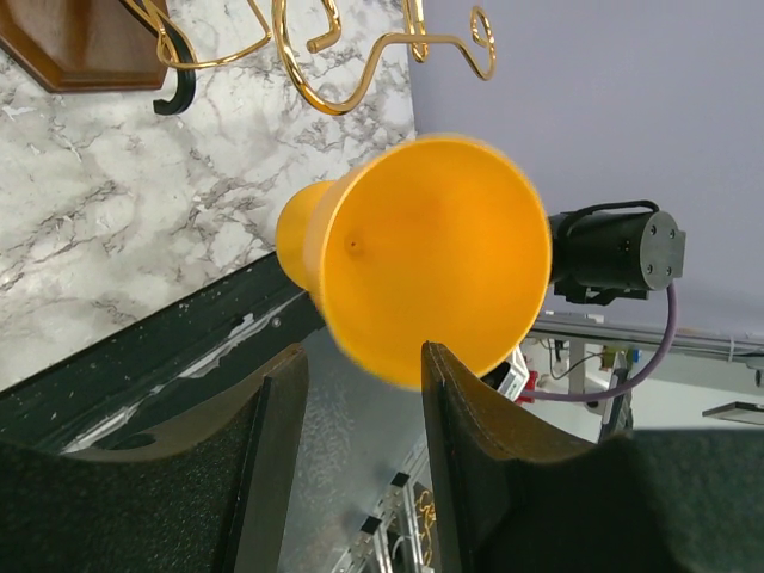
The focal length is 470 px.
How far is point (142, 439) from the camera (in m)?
0.07
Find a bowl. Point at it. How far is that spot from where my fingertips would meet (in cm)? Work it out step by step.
Where the fingertips would meet: pixel (363, 351), depth ≈ 14.9 cm
Bowl: pixel (418, 251), depth ≈ 22.2 cm
Ahead = object depth - fingertip depth = 22.2 - 14.9 = 7.3 cm
Right of the fingertips ≈ 2.2 cm
Down from the fingertips ≈ -3.8 cm
Distance = sqrt(ahead^2 + right^2 + down^2) = sqrt(7.3^2 + 2.2^2 + (-3.8)^2) = 8.5 cm
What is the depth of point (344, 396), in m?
0.70
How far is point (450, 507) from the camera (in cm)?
8.8
